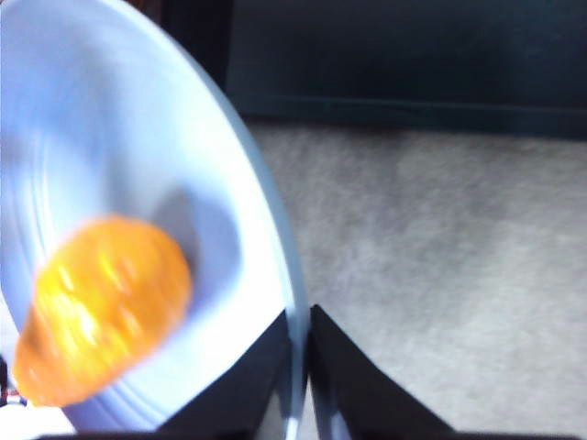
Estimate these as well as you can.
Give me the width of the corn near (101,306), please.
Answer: Around 4.9 centimetres.
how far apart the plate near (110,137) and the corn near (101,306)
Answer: Around 6.0 centimetres.
